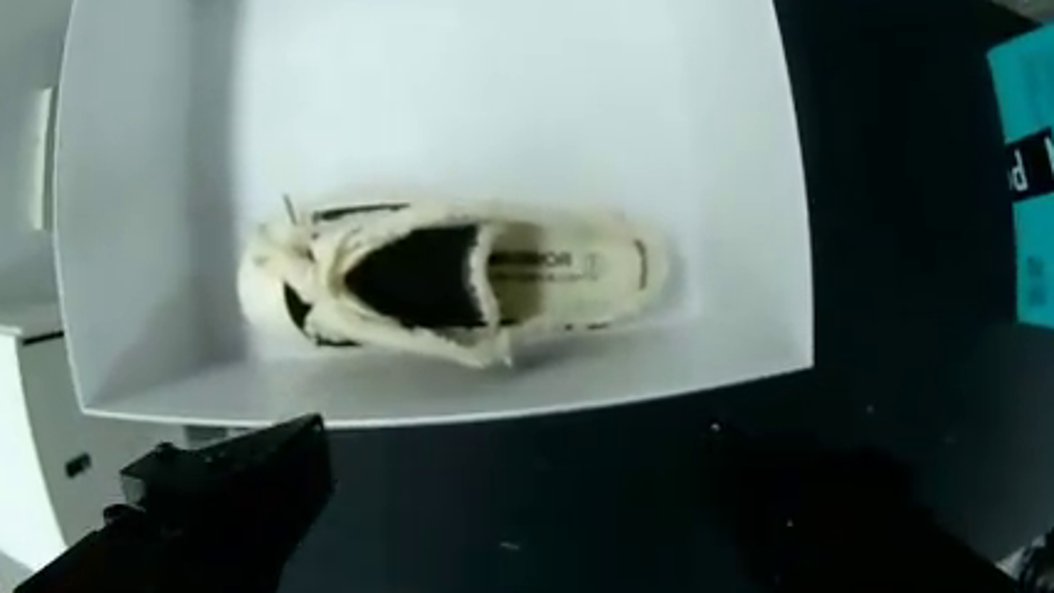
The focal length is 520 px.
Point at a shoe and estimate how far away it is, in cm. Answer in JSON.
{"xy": [452, 280], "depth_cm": 27.7}
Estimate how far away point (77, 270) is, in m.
0.213
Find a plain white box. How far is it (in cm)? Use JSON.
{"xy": [502, 6], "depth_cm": 33.9}
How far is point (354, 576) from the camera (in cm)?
34.4
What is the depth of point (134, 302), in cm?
26.5
